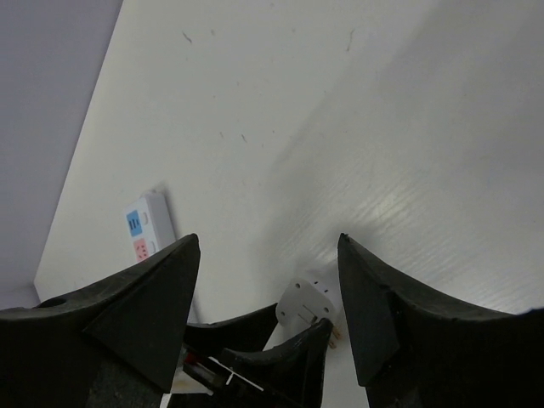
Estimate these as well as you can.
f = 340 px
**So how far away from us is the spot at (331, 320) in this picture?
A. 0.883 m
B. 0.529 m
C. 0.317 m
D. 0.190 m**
C. 0.317 m

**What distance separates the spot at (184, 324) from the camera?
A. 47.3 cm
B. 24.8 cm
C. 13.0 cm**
C. 13.0 cm

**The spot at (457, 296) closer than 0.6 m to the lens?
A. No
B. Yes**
B. Yes

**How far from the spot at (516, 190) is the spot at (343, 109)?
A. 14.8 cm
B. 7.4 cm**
A. 14.8 cm

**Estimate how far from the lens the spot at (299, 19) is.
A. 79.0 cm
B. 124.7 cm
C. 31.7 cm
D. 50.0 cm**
C. 31.7 cm

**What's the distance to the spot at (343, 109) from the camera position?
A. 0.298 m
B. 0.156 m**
A. 0.298 m

